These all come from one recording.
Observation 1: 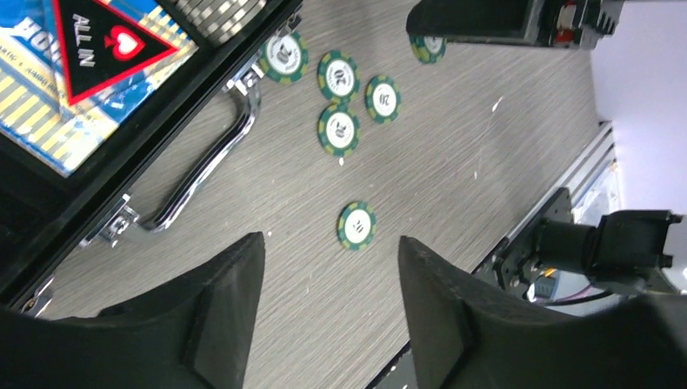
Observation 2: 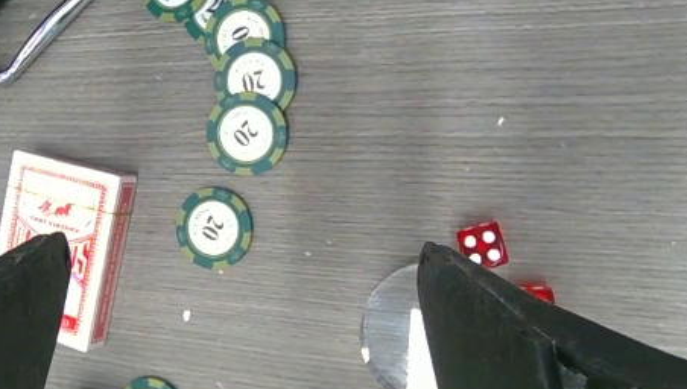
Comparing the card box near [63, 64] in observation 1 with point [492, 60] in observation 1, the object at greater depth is point [492, 60] in observation 1.
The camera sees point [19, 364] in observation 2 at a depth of 11 cm.
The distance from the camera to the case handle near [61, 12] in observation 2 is 33 cm.
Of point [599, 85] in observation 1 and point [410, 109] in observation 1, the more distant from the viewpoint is point [599, 85] in observation 1.
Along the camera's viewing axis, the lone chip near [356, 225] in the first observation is 31 cm out.
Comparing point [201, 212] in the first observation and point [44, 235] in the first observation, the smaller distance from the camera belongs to point [44, 235] in the first observation.
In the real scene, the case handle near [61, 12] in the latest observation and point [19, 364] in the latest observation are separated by 26 cm, point to point.
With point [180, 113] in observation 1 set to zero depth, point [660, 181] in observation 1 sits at 46 cm.
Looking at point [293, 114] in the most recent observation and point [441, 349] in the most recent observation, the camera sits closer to point [441, 349] in the most recent observation.
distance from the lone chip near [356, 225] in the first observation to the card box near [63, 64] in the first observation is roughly 21 cm
